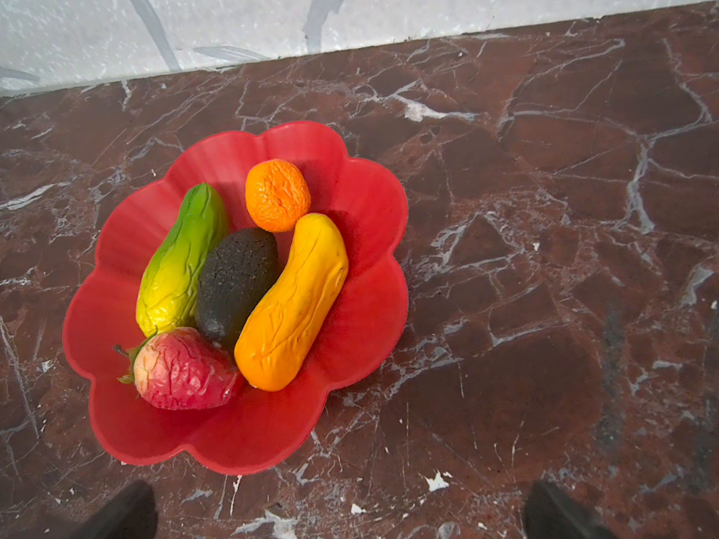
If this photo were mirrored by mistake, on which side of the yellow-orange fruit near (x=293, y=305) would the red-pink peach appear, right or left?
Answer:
right
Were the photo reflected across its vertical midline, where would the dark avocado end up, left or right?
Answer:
right
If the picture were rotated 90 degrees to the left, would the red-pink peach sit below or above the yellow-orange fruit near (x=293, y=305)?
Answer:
below
